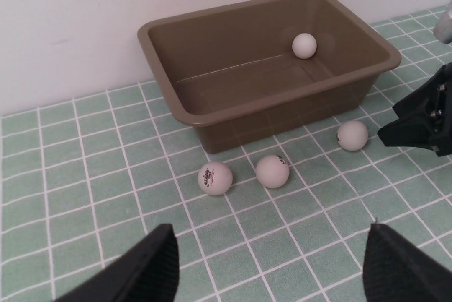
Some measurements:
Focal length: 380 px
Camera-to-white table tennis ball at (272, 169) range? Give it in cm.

42.9 centimeters

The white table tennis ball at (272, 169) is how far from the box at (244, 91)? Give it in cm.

18.8 centimeters

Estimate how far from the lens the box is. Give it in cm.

57.4 centimeters

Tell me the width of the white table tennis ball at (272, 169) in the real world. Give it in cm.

3.9 centimeters

